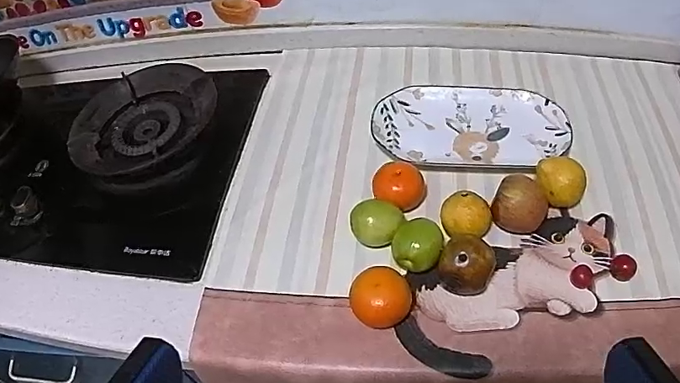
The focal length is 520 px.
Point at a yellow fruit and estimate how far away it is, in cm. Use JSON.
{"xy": [466, 214], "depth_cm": 57.8}
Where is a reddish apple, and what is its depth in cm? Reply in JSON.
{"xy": [519, 204], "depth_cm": 57.9}
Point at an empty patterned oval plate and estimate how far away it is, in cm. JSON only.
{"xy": [472, 128], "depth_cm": 72.3}
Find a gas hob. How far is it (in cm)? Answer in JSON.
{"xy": [94, 166], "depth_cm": 65.6}
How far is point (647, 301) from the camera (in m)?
0.539
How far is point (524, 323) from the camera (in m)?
0.533
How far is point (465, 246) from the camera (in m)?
0.531
